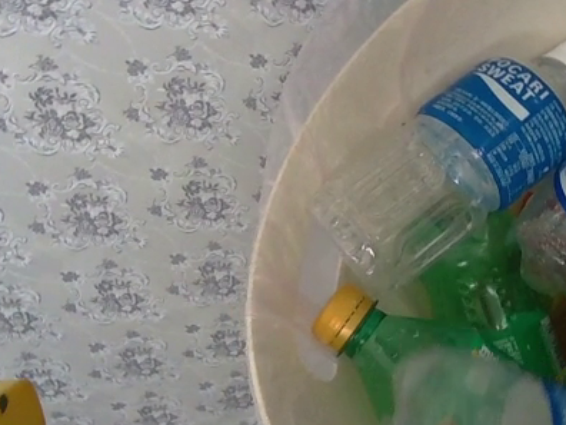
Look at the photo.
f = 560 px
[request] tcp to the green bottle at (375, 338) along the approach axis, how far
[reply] around 121 millimeters
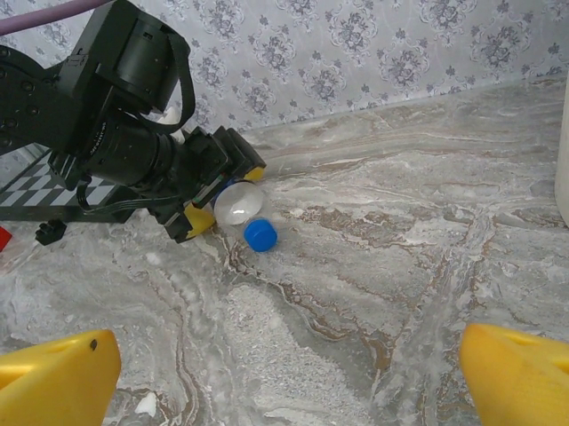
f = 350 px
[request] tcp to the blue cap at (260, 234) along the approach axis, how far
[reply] around 237 millimeters
